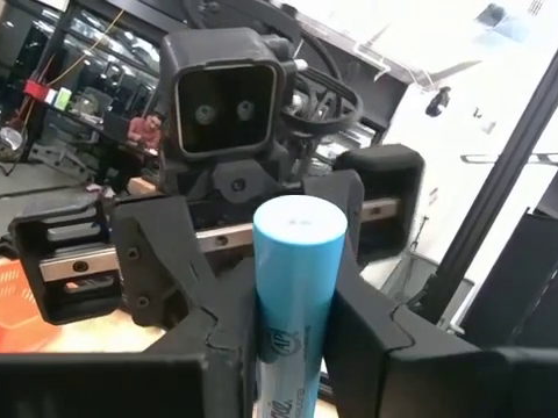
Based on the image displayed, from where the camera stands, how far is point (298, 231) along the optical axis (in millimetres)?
75

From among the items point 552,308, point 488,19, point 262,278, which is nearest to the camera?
point 262,278

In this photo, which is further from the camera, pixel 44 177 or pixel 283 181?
pixel 44 177

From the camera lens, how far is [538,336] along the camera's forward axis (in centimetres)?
226.2

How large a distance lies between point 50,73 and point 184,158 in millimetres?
4863

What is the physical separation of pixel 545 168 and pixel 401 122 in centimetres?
144.5

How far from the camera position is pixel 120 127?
385.0 cm

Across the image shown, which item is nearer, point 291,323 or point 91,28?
point 291,323

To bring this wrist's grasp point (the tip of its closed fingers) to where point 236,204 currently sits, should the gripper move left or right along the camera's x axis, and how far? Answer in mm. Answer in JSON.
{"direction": "left", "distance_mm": 23}

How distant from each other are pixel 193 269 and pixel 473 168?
176.48 inches

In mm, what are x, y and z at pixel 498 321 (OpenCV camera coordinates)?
(1441, 741, 2555)

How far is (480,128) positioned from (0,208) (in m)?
4.555

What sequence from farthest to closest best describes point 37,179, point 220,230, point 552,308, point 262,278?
point 37,179, point 552,308, point 220,230, point 262,278

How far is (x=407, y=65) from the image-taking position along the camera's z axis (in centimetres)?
430.0

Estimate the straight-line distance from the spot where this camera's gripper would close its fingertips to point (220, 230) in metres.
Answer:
0.064

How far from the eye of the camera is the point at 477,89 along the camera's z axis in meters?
4.085

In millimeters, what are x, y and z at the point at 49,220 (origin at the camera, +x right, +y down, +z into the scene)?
(-98, 5, 154)

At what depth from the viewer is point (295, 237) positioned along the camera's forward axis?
0.073 m

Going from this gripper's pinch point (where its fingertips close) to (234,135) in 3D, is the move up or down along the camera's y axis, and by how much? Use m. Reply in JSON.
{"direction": "up", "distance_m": 0.054}

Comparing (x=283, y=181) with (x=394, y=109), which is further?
(x=394, y=109)

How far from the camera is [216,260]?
0.543 feet

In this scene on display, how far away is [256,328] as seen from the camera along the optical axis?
0.080 meters

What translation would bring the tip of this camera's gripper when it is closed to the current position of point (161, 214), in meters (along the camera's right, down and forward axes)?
(-0.050, -0.018, 0.039)

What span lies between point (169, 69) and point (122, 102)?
14.530 feet

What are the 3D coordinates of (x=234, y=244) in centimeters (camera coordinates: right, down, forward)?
(-2.0, 1.6, 16.7)

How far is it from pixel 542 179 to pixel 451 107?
1.128 meters

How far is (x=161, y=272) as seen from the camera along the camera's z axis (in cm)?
14.2
